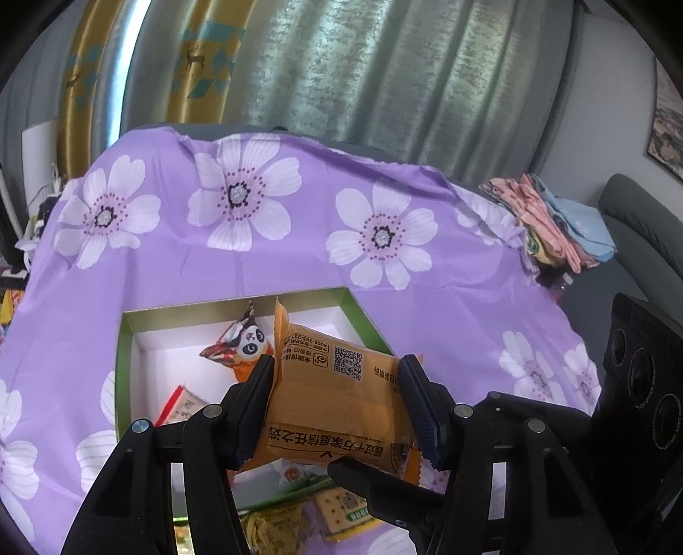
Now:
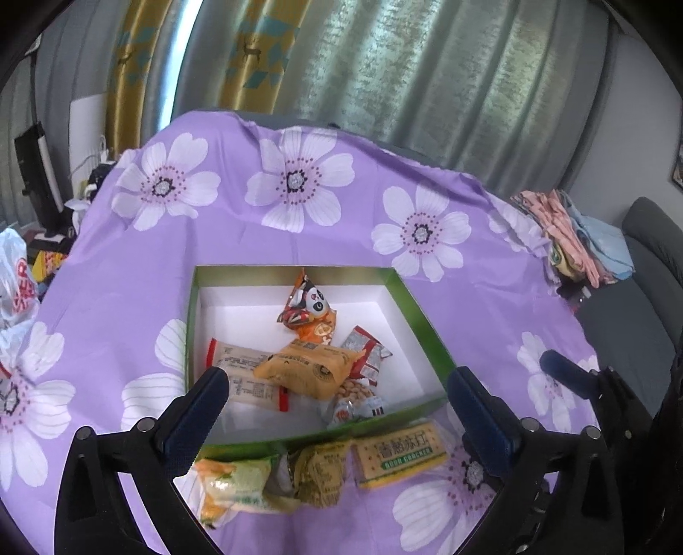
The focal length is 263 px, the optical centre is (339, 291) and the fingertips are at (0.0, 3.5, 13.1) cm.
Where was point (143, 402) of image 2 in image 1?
[96, 462]
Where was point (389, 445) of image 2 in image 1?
[354, 495]
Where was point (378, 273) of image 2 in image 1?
[331, 293]
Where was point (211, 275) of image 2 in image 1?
[141, 320]
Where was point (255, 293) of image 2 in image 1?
[196, 333]
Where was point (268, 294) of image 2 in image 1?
[211, 331]
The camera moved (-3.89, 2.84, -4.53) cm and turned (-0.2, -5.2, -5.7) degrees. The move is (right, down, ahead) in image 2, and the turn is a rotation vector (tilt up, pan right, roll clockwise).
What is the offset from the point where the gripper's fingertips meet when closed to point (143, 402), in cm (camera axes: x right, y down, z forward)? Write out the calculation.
Same point in image 1: (96, 462)
Lens distortion: too large to triangulate
Depth by eye ~ 19.3 cm
Right of the camera ~ -19.7 cm
Down from the camera ~ 11.1 cm
From the fingertips = (right, down, depth) - fingertips = (-19.7, 11.1, 19.3) - (0.0, 3.5, 13.1) = (-19.7, 7.6, 6.2) cm
Would the fingertips close on that exact spot? no
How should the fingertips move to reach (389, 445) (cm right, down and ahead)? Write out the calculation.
Same point in image 1: (354, 495)
Lens distortion: too large to triangulate
Depth by eye ~ 23.2 cm
Right of the camera ~ 5.2 cm
Down from the camera ~ 15.7 cm
From the fingertips = (right, down, depth) - fingertips = (5.2, 15.7, 23.2) - (0.0, 3.5, 13.1) = (5.2, 12.2, 10.1) cm
Would the fingertips close on that exact spot? no
